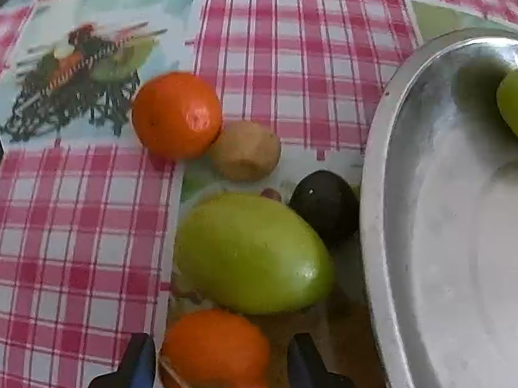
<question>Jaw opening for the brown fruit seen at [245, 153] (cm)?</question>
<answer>2.3 cm</answer>
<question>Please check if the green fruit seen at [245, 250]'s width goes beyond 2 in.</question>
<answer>nope</answer>
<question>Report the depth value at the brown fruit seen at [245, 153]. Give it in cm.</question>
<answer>13.2 cm</answer>
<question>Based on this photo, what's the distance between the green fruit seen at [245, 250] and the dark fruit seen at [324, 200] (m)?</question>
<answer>0.036 m</answer>
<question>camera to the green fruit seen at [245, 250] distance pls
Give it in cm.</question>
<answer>11.1 cm</answer>
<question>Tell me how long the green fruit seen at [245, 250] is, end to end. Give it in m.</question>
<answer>0.052 m</answer>
